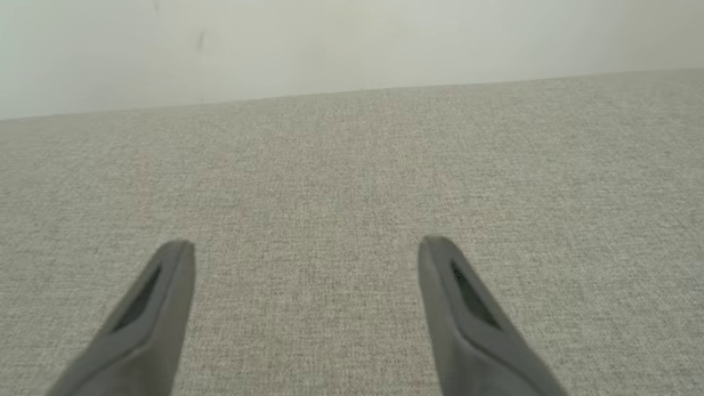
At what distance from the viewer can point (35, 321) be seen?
192 mm

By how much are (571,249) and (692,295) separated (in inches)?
1.66

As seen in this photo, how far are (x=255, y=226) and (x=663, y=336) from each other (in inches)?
6.09

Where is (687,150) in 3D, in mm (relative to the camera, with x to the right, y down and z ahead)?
(163, -23, 278)

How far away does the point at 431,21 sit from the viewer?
1.687 feet

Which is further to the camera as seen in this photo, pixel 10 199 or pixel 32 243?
pixel 10 199

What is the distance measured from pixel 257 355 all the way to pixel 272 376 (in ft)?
0.033

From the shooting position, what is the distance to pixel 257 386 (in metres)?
0.166

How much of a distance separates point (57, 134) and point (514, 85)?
0.970 feet

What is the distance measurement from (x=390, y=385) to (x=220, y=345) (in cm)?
5.8

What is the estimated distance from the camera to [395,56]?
0.530 metres

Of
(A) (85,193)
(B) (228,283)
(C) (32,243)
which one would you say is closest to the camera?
(B) (228,283)

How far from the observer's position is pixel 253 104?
1.230 ft

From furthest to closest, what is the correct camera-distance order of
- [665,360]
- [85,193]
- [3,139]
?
[3,139]
[85,193]
[665,360]

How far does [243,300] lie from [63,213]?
0.368 ft

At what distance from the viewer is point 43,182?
28.1cm

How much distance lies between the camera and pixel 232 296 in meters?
0.199

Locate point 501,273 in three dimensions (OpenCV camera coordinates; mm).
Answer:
(55, 28, 203)

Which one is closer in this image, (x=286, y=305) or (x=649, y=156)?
(x=286, y=305)

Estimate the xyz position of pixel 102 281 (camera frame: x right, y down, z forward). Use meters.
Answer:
(-0.096, 0.032, 0.209)

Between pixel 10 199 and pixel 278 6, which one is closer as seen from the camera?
pixel 10 199

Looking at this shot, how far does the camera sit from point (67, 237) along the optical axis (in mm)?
234

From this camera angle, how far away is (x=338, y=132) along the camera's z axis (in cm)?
31.6
